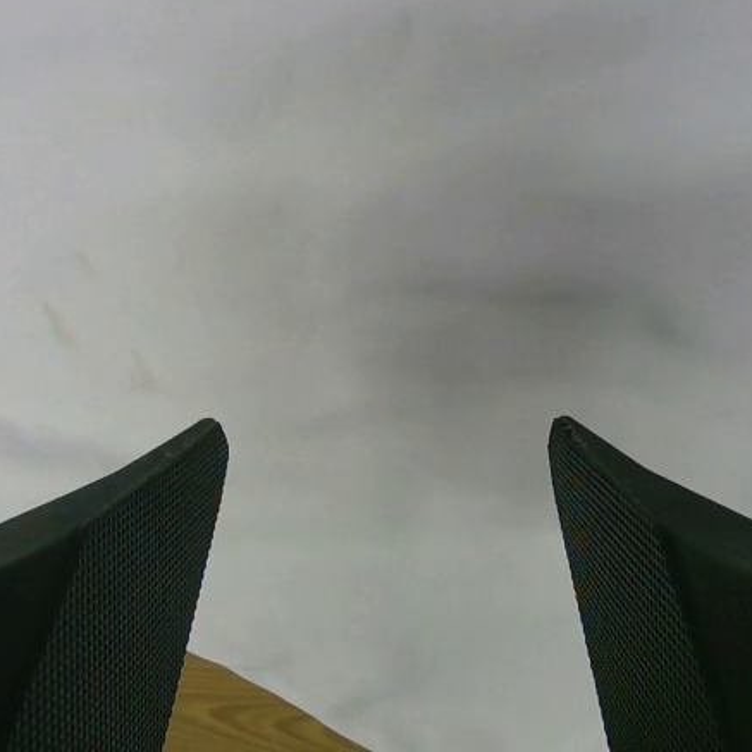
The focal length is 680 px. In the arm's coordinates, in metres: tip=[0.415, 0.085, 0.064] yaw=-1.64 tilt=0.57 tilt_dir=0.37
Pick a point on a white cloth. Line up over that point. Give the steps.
White cloth: pixel (381, 200)
Where the gripper would land: (433, 355)
Offset right in the picture ≈ -0.013 m
Offset up in the picture ≈ 0.043 m
Picture right, in the arm's axes = (cos(yaw), sin(yaw)) = (cos(-1.64), sin(-1.64)) = (-0.069, -0.998)
Picture up, in the arm's axes = (-sin(yaw), cos(yaw)) = (0.998, -0.069)
Move = offset right · picture right + offset up · picture up = -0.013 · (-0.069, -0.998) + 0.043 · (0.998, -0.069) = (0.044, 0.010) m
Target = tip + move = (0.415, 0.085) + (0.044, 0.010) = (0.459, 0.095) m
Length of the move = √(0.044² + 0.010²) = 0.045 m
Lined up already (within 0.02 m)? 0.045 ≥ 0.02, so no
